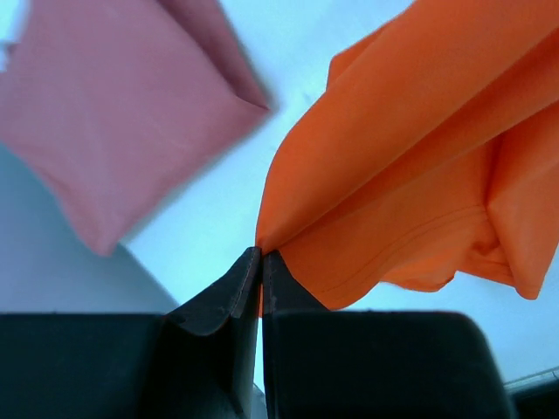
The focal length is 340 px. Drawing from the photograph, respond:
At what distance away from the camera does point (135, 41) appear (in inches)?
10.71

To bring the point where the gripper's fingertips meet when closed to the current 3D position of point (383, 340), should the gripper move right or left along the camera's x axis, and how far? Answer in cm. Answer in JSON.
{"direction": "right", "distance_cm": 1.6}

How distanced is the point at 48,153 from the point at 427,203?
388 millimetres

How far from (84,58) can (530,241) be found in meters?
0.394

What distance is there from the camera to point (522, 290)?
27.1 centimetres

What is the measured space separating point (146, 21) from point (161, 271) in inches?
11.59

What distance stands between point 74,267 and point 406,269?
0.402 meters

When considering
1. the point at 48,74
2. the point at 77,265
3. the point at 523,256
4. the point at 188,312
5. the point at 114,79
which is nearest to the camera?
the point at 188,312

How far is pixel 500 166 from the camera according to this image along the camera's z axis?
24.2cm

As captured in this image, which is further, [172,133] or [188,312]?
[172,133]

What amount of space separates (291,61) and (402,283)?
21.9 centimetres

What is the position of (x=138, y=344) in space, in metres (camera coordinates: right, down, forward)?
(-0.016, 0.016, 0.041)

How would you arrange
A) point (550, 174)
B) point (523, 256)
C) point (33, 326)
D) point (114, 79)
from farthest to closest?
point (114, 79)
point (523, 256)
point (550, 174)
point (33, 326)

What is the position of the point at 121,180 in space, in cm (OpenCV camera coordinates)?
(-15.2, -3.4, 33.4)

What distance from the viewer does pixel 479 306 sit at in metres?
0.319

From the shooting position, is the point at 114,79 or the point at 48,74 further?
the point at 48,74

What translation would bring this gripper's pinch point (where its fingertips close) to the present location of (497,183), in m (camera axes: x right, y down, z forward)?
(0.167, -0.040, 0.097)

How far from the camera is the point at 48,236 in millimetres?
438

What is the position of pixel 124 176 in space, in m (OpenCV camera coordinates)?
(-0.147, -0.037, 0.331)

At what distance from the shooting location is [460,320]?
3.4cm

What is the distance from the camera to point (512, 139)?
23.0 cm

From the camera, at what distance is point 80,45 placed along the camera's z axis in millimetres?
291

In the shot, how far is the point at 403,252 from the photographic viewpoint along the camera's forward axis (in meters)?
0.262

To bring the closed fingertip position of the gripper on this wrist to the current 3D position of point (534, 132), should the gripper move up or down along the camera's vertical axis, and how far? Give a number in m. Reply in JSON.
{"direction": "up", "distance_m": 0.071}

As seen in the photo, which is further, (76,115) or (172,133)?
(76,115)

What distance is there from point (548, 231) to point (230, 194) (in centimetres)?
27.9

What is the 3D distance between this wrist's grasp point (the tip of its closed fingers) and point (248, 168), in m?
0.210
